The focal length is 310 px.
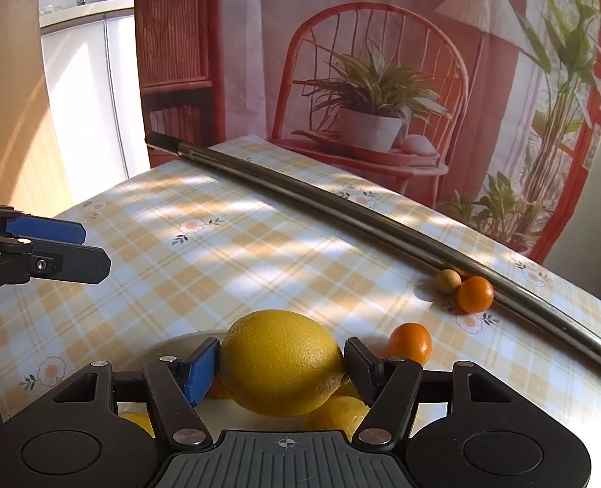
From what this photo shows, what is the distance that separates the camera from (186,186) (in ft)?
1.392

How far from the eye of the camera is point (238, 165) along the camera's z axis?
43.9cm

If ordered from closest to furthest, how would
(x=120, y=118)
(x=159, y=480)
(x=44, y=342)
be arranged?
(x=159, y=480)
(x=44, y=342)
(x=120, y=118)

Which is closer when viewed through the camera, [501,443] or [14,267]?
[501,443]

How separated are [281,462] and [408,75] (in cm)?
67.6

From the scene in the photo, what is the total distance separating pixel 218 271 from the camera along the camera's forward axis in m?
0.296

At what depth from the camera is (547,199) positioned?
0.673m

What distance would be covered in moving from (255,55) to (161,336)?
0.558 metres

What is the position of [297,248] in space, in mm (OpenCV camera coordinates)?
(-3, 4, 332)

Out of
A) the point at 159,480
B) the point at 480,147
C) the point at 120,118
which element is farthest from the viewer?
the point at 120,118

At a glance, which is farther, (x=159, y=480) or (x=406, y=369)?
(x=406, y=369)

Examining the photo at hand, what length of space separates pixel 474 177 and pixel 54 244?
2.659 ft

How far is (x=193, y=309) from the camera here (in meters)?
0.256

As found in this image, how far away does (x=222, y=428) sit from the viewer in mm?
172

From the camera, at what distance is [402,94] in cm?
58.0

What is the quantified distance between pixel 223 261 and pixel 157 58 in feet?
1.719

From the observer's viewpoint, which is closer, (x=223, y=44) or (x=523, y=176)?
(x=223, y=44)

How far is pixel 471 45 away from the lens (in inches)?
19.28

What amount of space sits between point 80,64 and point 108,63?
11.5cm

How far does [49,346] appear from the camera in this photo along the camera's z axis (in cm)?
20.0

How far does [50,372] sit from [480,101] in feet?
2.737

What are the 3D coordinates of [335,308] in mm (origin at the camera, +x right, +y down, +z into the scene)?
(31, 56, 270)

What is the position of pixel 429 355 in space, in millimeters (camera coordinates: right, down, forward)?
(97, 81, 211)
